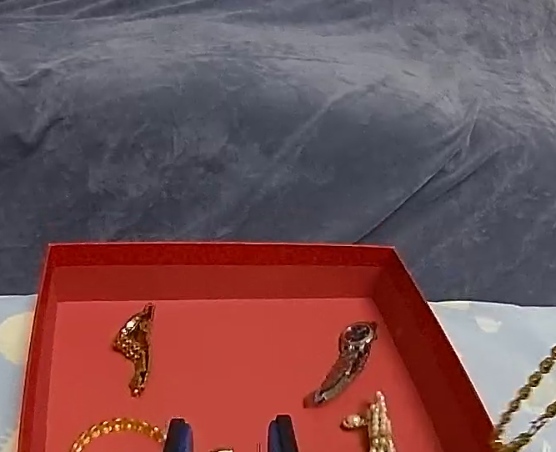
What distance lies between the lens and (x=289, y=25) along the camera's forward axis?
39.45 inches

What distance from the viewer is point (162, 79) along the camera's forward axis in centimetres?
73.5

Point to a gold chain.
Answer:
(536, 394)

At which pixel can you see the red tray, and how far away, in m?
(436, 354), 0.306 m

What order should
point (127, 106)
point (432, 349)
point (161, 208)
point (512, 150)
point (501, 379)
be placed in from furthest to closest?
point (512, 150), point (161, 208), point (127, 106), point (501, 379), point (432, 349)

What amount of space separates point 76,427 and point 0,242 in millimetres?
609

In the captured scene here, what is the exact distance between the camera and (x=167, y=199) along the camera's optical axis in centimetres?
77.2

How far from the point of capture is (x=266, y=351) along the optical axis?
32.7 cm

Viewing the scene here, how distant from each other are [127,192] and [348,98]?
0.37 m

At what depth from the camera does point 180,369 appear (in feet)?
0.99

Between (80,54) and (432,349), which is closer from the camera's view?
(432,349)

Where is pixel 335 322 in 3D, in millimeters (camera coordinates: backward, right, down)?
(-362, 41, 68)

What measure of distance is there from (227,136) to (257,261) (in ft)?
1.46

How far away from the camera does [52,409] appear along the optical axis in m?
0.26

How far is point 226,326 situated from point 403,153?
56.7cm

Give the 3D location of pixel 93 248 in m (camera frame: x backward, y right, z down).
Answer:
(-0.310, -0.115, 0.012)

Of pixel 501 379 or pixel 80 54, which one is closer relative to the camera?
pixel 501 379

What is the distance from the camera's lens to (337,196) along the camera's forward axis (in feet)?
2.67

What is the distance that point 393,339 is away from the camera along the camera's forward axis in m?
0.36
